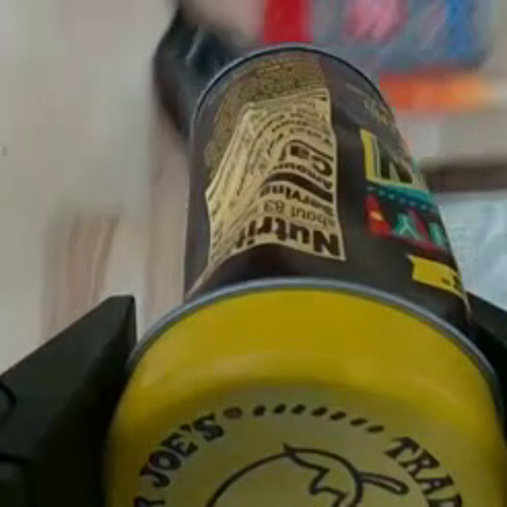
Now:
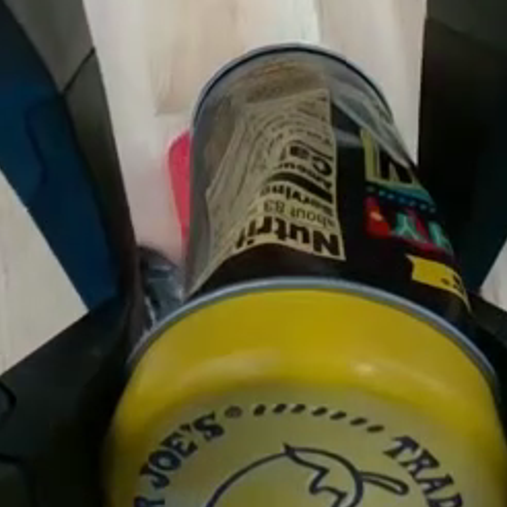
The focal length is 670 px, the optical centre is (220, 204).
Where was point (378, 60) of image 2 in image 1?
out of view
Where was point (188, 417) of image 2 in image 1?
moved
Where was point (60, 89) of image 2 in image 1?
moved
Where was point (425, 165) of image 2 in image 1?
moved
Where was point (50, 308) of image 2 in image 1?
[108, 70]
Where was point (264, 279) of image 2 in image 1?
on the gripper
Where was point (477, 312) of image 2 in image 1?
on the gripper
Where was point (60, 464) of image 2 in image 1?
on the gripper
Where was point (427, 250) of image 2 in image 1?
on the gripper
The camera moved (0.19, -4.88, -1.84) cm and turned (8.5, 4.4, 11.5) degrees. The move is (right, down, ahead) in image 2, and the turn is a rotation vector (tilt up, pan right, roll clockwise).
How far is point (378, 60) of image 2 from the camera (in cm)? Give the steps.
Match in image 1: out of view, so can't triangulate
Depth by eye ≈ 34.8 cm
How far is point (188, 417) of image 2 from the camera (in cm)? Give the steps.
Match in image 1: it moved, so can't triangulate
Depth by eye ≈ 7.0 cm
